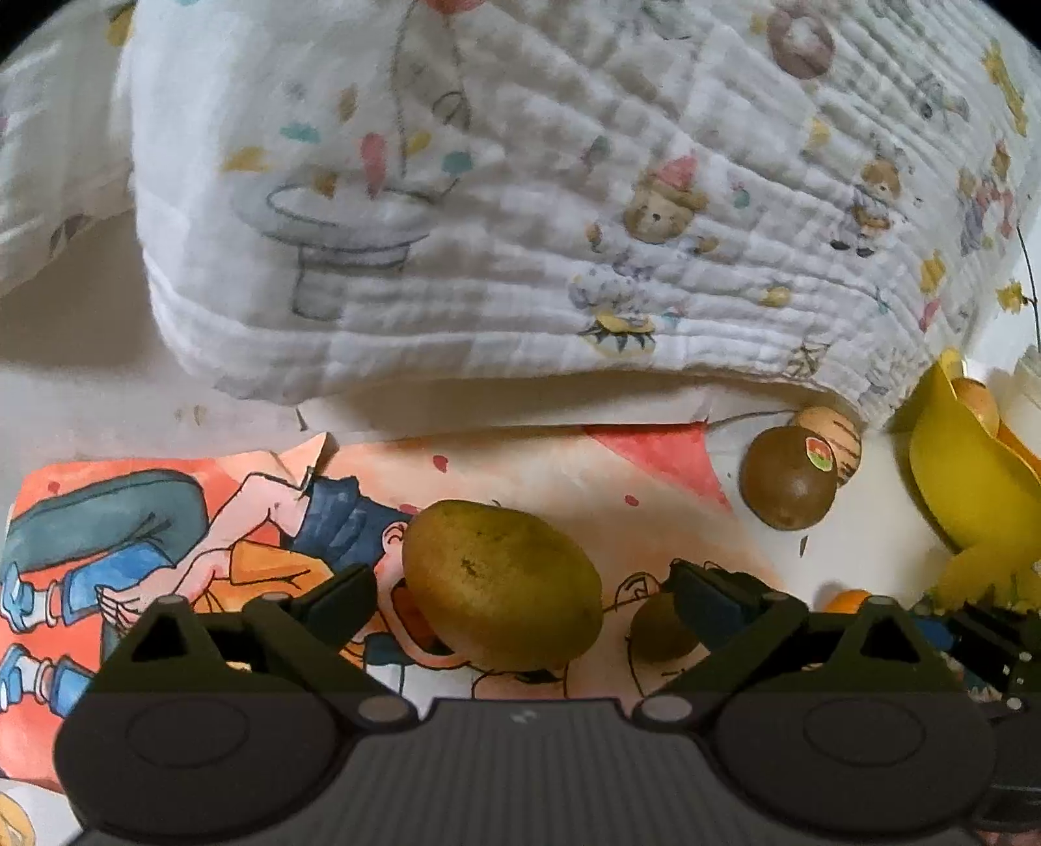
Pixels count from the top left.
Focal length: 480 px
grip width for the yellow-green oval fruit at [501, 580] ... 6.2 centimetres
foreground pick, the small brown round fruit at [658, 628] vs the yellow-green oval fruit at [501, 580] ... The yellow-green oval fruit
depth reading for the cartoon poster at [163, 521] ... 15.6 centimetres
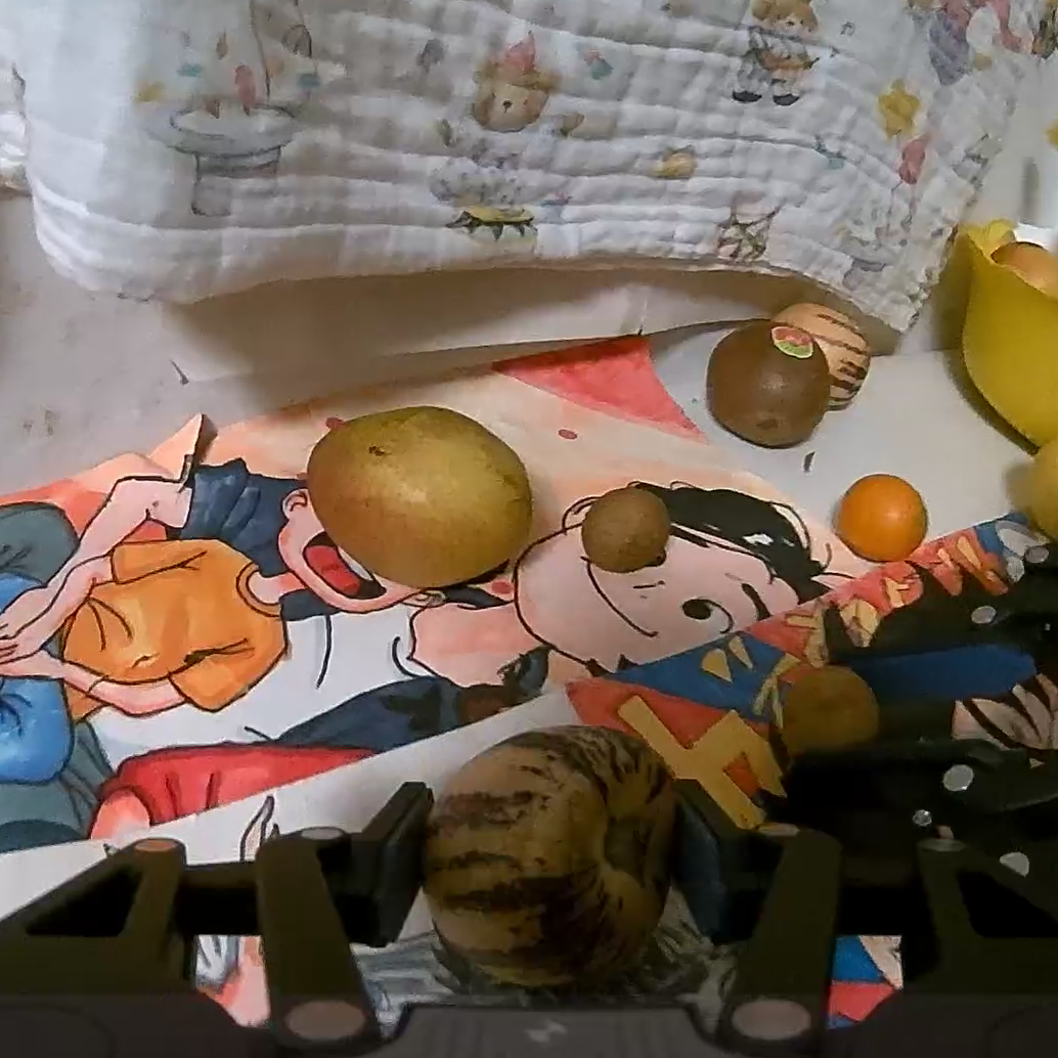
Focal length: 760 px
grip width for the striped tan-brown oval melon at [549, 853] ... 4.5 centimetres
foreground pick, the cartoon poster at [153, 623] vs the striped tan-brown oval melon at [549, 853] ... The striped tan-brown oval melon
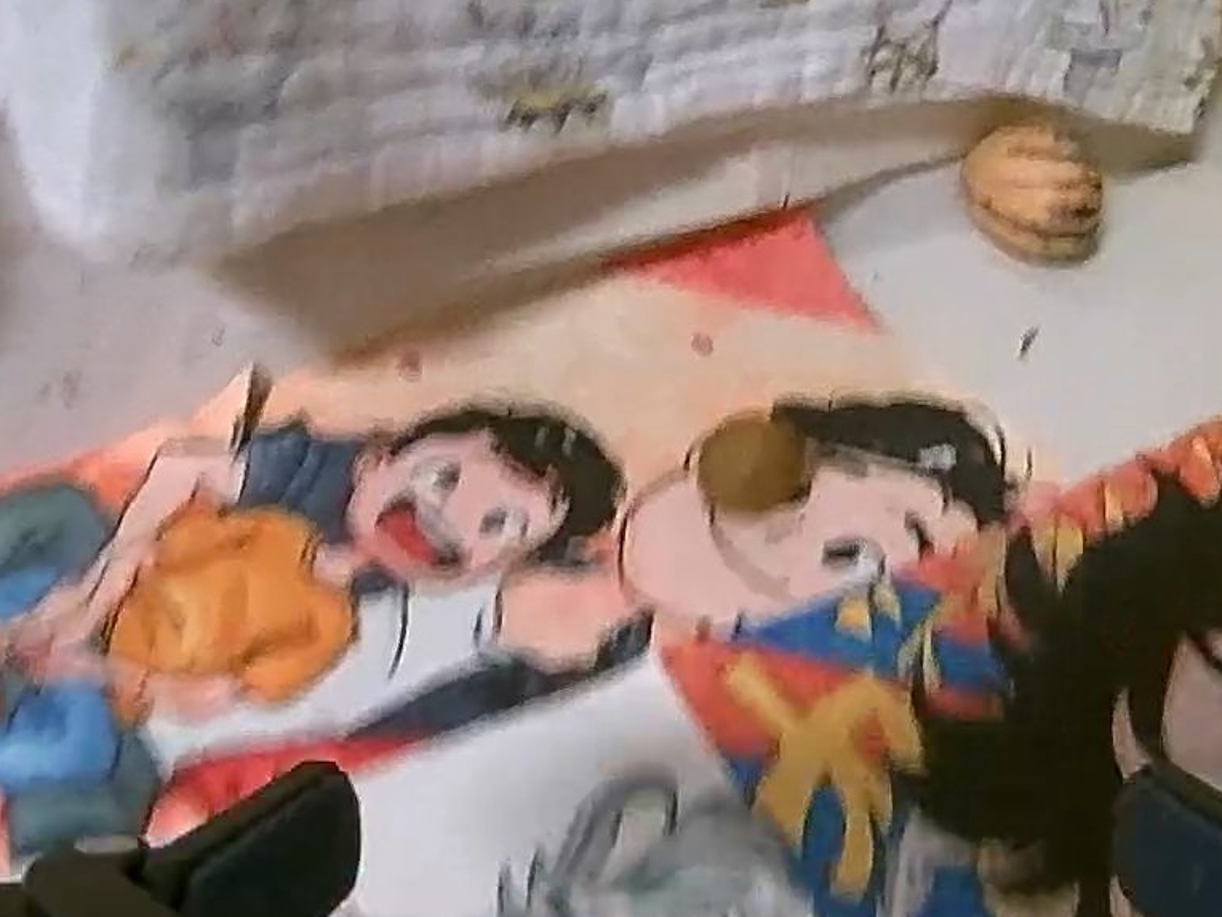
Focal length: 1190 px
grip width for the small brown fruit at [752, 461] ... 3.1 centimetres
